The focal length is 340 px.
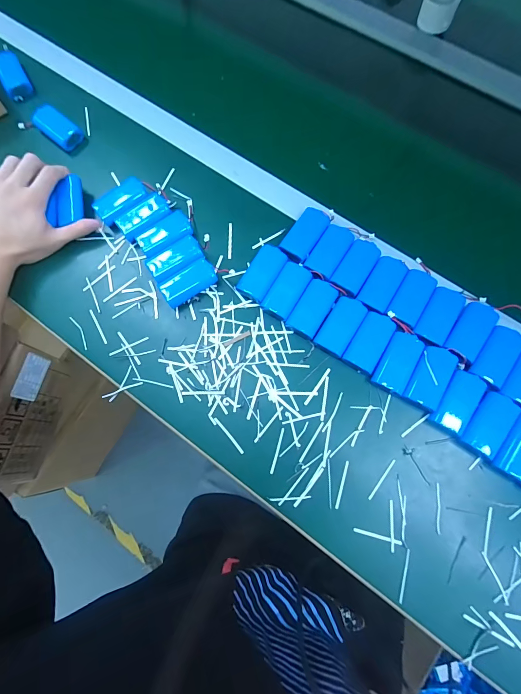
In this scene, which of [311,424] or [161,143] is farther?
[161,143]

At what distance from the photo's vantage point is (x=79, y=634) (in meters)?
0.326

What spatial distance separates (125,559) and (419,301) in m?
1.032

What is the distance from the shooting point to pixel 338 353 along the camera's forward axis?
38.9 centimetres

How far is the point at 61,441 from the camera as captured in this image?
784 millimetres

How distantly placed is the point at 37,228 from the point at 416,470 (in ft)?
1.705

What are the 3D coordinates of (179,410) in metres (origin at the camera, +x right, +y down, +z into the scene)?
(-0.093, 0.074, 0.392)

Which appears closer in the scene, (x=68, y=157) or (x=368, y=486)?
(x=368, y=486)

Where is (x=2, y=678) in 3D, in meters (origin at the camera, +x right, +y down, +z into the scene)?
(-0.195, 0.251, 0.256)

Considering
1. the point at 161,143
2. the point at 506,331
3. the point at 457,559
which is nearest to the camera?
the point at 457,559

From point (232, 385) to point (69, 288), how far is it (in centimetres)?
24.3

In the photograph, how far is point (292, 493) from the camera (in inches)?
14.34

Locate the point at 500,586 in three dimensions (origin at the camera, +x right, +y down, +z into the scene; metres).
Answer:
(0.240, 0.239, 0.337)

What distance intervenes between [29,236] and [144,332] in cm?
17.6

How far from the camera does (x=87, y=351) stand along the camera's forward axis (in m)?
0.411

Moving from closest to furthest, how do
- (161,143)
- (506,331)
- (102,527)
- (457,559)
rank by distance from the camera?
(457,559), (506,331), (161,143), (102,527)

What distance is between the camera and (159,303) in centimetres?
41.9

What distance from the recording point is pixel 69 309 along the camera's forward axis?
424 millimetres

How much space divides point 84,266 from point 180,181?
0.559ft

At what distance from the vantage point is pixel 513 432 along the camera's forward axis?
356mm

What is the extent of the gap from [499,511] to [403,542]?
4.17 inches

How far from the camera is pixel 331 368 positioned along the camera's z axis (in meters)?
0.391
